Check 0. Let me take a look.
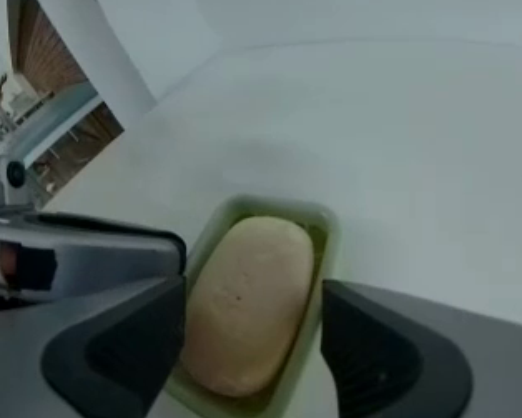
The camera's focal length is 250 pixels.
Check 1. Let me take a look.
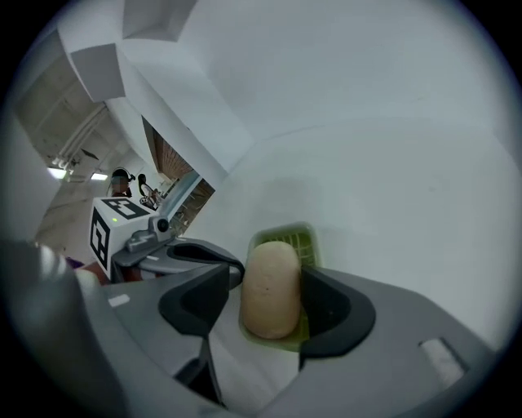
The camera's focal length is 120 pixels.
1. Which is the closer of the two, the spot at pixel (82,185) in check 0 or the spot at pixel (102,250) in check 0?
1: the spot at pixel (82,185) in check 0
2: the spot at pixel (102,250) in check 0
2
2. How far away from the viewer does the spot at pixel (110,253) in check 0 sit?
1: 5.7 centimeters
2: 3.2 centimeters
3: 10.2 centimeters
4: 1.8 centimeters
3
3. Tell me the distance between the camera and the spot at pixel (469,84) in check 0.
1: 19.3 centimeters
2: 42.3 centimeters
1
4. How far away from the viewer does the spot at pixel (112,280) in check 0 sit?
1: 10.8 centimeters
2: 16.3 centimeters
1
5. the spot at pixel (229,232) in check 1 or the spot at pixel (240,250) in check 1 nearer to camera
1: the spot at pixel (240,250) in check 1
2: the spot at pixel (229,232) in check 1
1
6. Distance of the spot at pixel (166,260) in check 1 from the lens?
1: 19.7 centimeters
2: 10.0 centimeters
2
